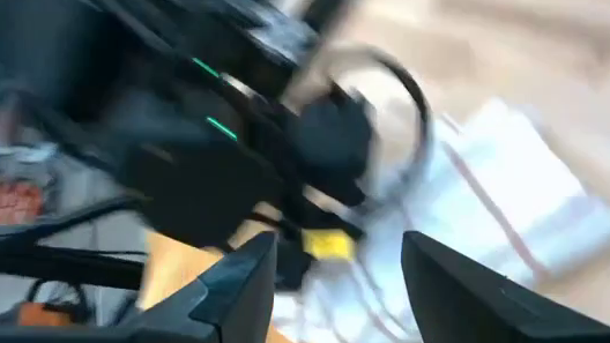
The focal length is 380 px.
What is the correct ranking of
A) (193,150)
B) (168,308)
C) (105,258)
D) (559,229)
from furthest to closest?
(105,258), (559,229), (193,150), (168,308)

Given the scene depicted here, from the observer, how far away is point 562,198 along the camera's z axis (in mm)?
249

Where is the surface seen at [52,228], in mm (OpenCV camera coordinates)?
(-312, 70, 461)

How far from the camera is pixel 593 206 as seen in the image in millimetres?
234

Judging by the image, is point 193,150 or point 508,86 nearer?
point 193,150

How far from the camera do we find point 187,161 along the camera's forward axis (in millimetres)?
171

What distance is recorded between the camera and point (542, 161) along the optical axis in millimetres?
266

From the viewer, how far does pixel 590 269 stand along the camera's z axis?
22.4 centimetres

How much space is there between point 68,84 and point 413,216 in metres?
0.271

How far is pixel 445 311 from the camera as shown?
80 mm

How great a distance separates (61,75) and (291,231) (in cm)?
16.4

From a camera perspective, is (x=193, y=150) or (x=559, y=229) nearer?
(x=193, y=150)

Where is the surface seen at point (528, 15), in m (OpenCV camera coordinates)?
(0.187, -0.130, 0.311)

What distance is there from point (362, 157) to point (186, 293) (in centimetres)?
20.6

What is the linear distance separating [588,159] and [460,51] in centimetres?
15.5

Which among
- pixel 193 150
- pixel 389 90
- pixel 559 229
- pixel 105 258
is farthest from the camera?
pixel 105 258

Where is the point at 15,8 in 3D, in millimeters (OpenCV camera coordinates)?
(-153, -86, 200)

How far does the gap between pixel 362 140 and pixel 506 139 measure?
0.402 feet

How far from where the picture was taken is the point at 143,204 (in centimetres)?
17.6

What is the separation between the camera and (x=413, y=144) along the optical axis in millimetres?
356

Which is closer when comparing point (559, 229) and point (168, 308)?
point (168, 308)

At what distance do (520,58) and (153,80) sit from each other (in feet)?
0.921

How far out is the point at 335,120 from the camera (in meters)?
0.266
